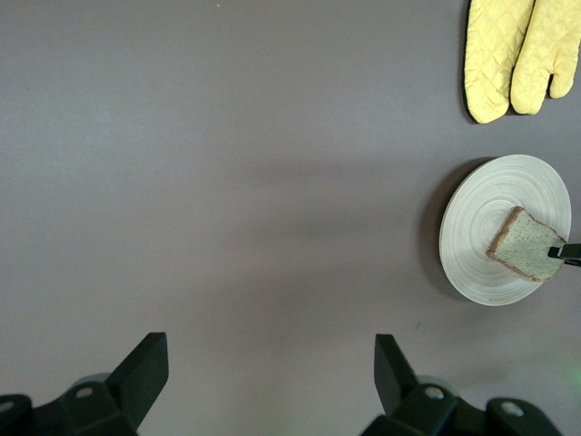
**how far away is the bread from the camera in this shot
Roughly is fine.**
72 cm.

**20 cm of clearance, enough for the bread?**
Yes.

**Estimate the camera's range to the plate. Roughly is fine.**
70 cm.

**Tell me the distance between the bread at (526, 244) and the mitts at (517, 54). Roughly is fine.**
37 cm.

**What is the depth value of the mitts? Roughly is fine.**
64 cm.

